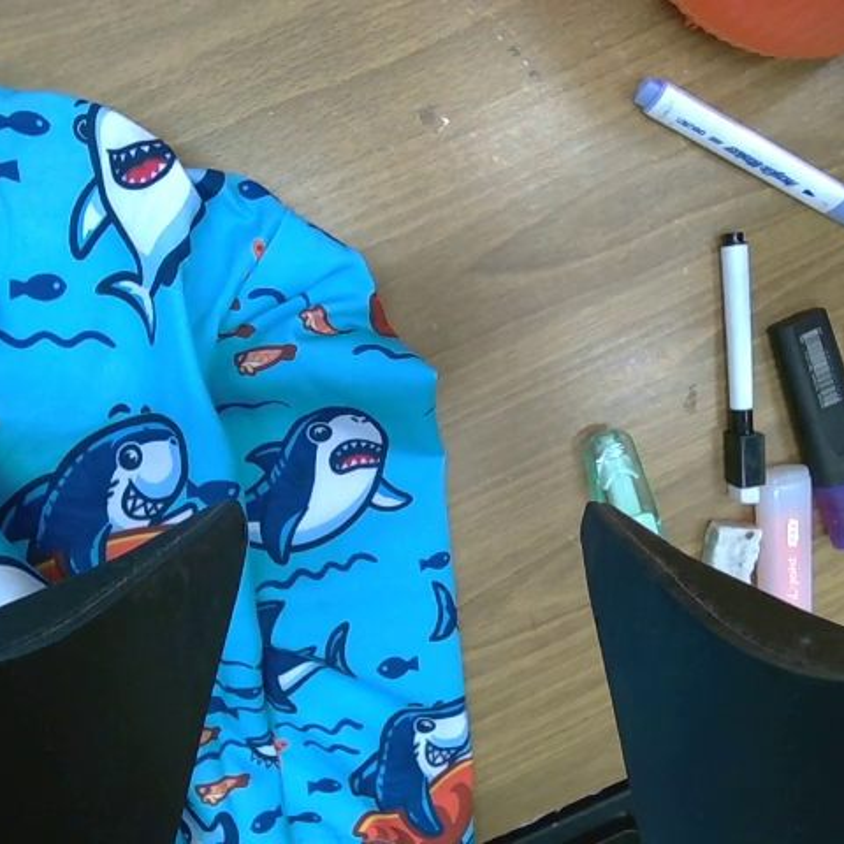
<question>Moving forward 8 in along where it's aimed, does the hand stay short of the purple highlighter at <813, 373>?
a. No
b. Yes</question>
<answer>a. No</answer>
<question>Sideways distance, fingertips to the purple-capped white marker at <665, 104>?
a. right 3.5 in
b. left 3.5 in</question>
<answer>a. right 3.5 in</answer>
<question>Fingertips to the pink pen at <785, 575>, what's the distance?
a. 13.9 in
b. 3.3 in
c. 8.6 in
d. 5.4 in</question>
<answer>c. 8.6 in</answer>
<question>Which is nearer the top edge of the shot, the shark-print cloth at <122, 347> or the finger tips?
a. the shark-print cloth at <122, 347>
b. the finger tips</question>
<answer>a. the shark-print cloth at <122, 347></answer>
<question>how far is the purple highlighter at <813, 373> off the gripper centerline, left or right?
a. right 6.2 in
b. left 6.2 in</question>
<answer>a. right 6.2 in</answer>
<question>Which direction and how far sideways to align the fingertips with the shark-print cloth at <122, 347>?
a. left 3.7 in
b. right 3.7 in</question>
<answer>a. left 3.7 in</answer>
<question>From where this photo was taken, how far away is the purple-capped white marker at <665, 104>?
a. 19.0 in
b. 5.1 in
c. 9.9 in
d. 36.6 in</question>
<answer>c. 9.9 in</answer>
